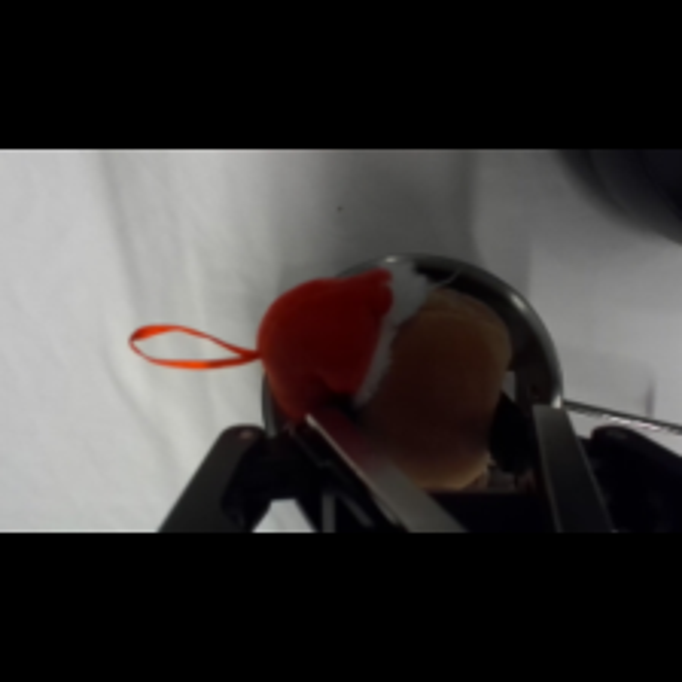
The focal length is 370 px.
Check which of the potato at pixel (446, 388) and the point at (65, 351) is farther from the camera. point at (65, 351)
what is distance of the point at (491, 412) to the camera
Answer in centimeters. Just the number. 12.2
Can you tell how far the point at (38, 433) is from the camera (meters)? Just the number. 0.225
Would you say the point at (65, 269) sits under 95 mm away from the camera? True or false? false
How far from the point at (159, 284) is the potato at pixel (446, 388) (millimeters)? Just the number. 166
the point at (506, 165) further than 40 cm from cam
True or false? false
